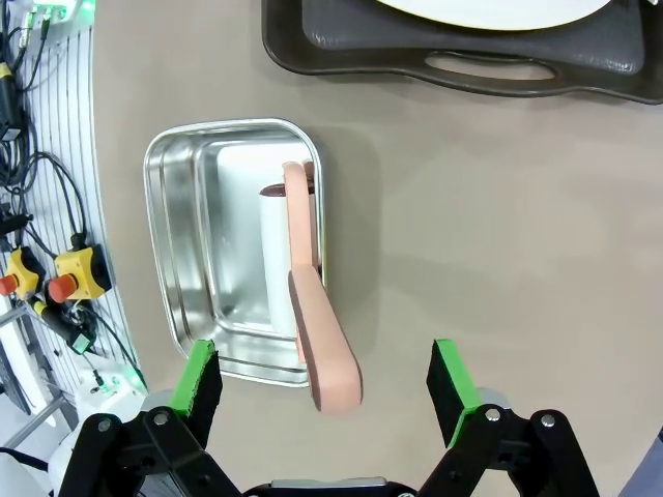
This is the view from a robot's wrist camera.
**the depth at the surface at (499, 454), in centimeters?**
The depth is 9.0 cm.

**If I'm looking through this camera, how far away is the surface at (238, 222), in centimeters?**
Maybe 29.2 cm.

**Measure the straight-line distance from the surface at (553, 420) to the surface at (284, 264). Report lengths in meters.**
About 0.183 m.

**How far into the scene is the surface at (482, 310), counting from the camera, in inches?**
Roughly 10.5 in from the viewpoint.

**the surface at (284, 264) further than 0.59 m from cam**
Nope.

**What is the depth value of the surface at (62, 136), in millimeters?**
The surface at (62, 136) sits about 489 mm away.

